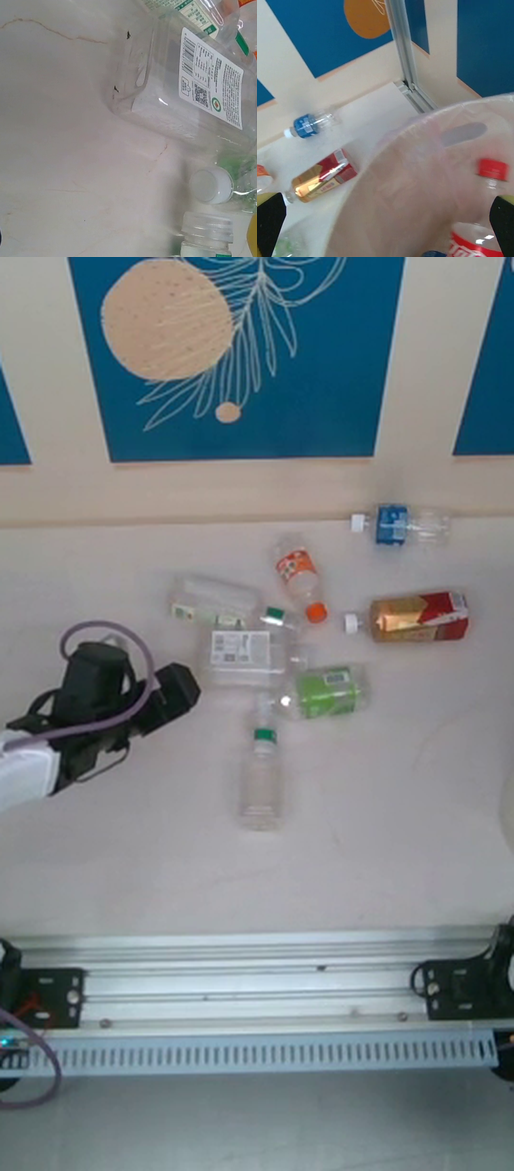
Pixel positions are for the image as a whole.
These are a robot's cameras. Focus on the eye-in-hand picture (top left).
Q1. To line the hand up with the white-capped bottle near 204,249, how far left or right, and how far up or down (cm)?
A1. 6.4 centimeters to the right / 9.0 centimeters down

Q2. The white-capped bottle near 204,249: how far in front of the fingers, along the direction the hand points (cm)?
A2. Around 6.4 centimeters

